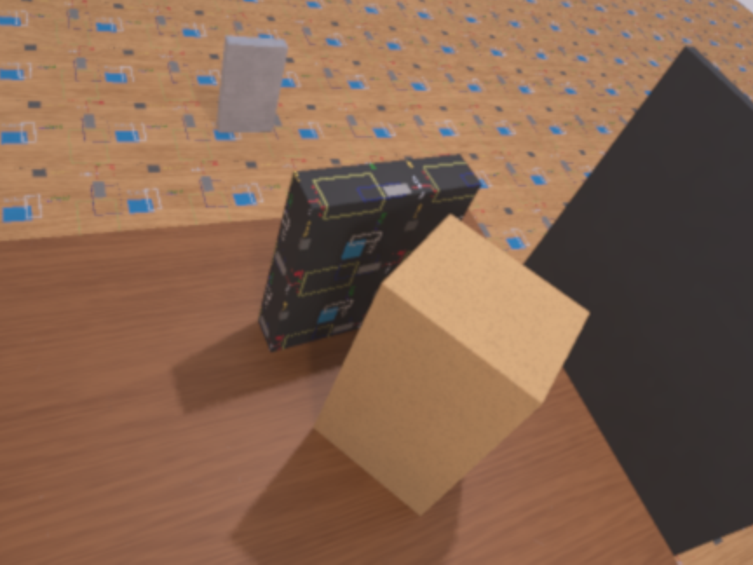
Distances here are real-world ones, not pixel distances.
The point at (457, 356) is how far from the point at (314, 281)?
roughly 19.8 cm
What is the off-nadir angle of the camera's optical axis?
roughly 40°
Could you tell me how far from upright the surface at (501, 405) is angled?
roughly 0°
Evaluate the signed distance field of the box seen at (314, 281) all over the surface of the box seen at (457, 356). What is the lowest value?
roughly 4.4 cm
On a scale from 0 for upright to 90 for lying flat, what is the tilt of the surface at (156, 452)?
roughly 90°
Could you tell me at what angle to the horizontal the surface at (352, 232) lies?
roughly 90°
